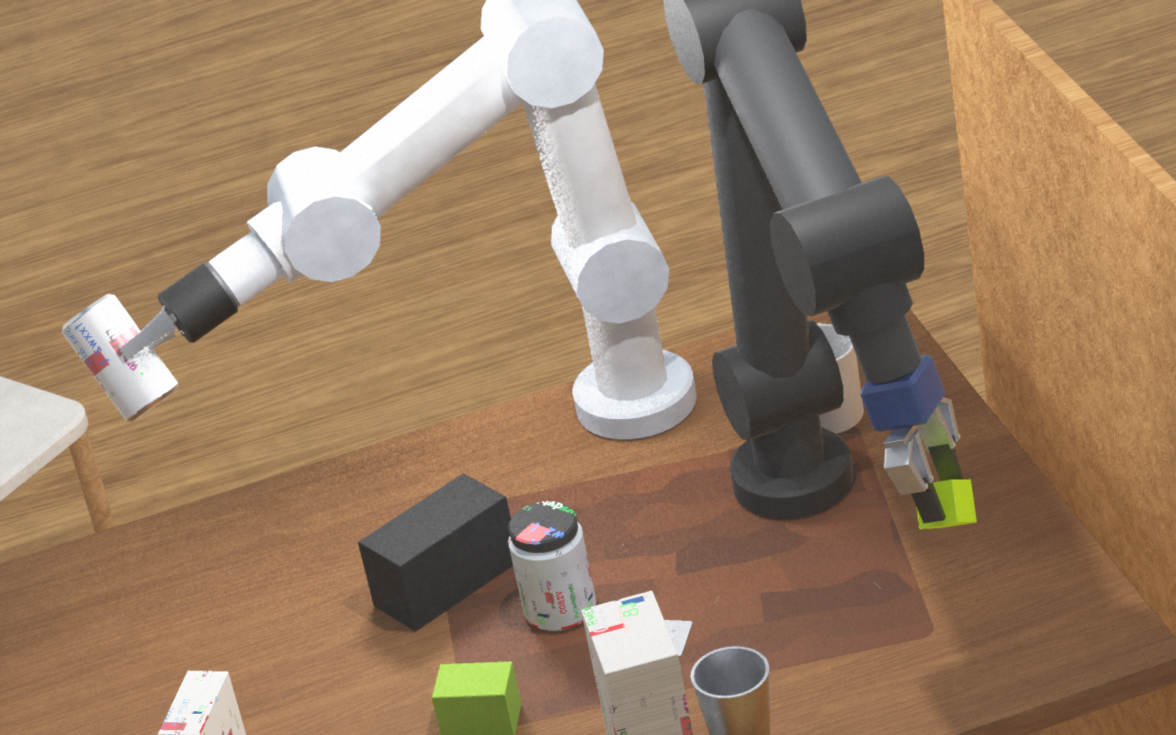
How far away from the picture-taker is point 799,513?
3.367 metres

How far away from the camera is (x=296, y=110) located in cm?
572.3

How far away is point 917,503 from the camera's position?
2926mm

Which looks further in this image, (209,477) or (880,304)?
(209,477)

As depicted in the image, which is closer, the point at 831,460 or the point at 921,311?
the point at 831,460

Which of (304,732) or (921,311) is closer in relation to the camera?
(304,732)

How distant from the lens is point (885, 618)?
3.219 meters

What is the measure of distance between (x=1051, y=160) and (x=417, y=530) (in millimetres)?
759

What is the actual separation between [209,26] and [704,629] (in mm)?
3045

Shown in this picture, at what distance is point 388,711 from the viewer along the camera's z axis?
3.223m

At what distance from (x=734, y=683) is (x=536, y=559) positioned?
0.264m

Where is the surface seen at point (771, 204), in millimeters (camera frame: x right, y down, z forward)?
(178, -158, 3169)

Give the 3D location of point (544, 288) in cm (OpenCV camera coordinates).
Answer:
(-6.8, -12.3, 511.8)

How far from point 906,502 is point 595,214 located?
43.9cm

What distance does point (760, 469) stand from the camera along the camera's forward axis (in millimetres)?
3388

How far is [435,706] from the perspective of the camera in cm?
314.8

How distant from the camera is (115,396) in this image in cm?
336.8
